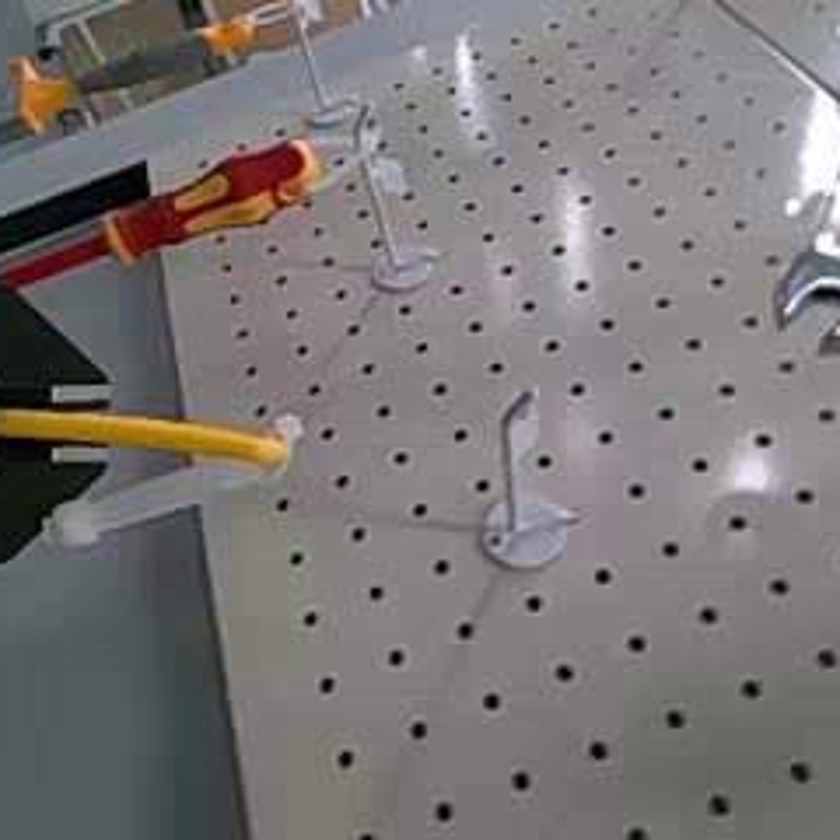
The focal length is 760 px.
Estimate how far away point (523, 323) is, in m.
0.375
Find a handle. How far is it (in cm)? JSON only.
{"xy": [260, 183], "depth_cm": 33.3}
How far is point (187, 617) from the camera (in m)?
0.362
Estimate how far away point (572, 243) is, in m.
0.399
